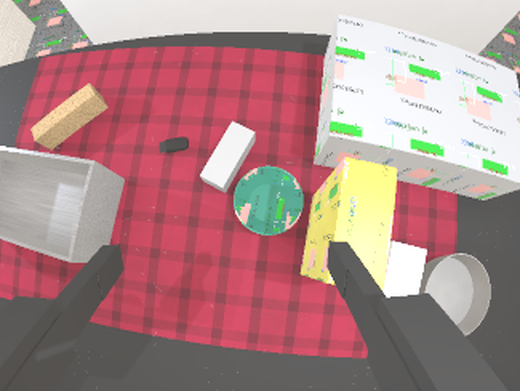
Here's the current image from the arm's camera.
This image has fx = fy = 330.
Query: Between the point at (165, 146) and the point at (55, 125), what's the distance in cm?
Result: approx. 16 cm
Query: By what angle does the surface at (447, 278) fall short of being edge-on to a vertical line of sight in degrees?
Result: approx. 90°
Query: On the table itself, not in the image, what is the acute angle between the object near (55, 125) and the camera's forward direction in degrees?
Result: approx. 57°
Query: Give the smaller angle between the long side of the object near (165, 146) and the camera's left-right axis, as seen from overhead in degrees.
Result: approx. 8°
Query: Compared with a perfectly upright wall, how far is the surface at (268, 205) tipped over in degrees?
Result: approx. 90°
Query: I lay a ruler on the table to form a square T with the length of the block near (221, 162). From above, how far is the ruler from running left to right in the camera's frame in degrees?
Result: approx. 28°
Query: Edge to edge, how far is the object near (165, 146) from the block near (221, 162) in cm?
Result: approx. 4 cm
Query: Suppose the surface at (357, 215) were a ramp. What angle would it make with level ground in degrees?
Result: approx. 0°
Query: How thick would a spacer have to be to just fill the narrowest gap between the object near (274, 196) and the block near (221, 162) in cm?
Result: approx. 1 cm
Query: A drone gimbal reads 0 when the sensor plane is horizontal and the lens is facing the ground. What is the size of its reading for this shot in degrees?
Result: approx. 11°
